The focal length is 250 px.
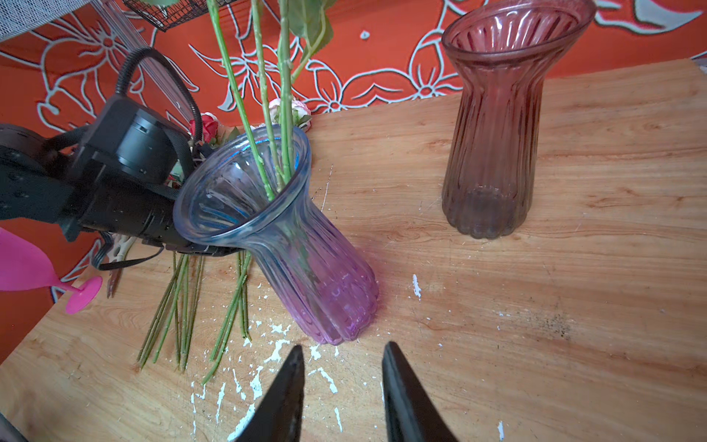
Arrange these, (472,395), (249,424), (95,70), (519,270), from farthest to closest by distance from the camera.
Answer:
1. (95,70)
2. (519,270)
3. (472,395)
4. (249,424)

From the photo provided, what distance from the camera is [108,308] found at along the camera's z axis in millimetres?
465

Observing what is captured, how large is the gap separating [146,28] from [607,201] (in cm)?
103.1

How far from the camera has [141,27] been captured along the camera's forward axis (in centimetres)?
66.2

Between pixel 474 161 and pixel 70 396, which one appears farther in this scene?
pixel 70 396

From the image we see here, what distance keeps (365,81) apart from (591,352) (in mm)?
597

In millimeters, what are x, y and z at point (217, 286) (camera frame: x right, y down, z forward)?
(-217, 111, 416)

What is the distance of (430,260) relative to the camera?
12.88 inches

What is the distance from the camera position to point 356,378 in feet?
0.893

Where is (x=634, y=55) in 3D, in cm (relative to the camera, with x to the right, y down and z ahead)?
(50.3, -25.9, 42.9)

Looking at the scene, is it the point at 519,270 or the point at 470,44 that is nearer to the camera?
the point at 470,44

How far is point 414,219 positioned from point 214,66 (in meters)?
0.687

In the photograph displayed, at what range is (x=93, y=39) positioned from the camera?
614 millimetres

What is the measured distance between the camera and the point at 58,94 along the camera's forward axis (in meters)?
0.560

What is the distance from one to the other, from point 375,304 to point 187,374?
27.6 cm

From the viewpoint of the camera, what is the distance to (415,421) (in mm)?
61

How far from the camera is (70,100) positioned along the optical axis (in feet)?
1.900

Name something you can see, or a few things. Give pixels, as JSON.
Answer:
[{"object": "purple-tinted glass vase", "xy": [306, 249]}]
